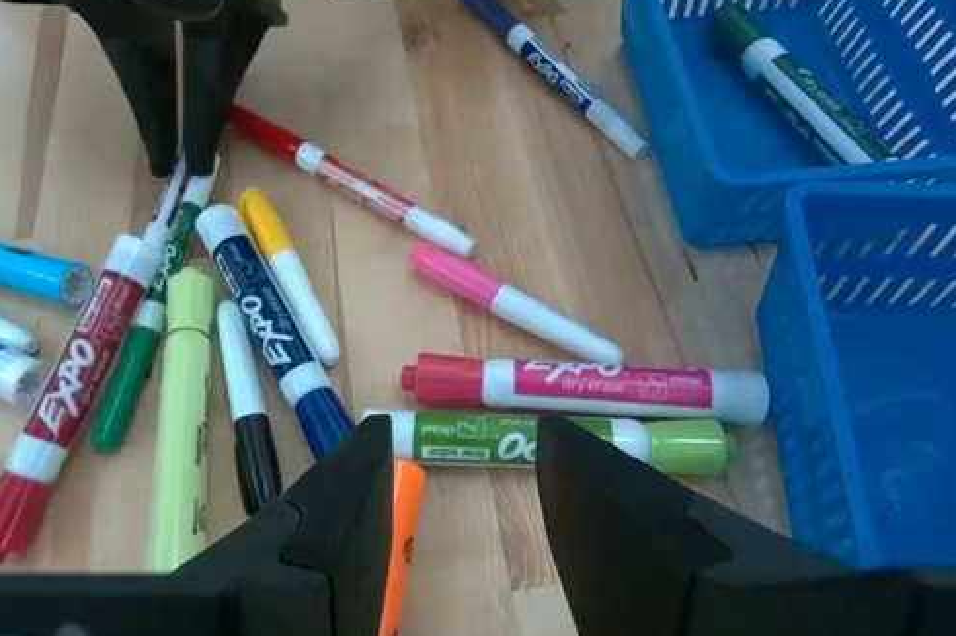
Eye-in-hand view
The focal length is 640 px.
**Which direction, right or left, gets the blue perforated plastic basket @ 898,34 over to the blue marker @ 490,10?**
left

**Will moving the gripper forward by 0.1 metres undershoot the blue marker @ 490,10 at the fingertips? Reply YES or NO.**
YES

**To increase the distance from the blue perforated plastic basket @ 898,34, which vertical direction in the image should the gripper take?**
down

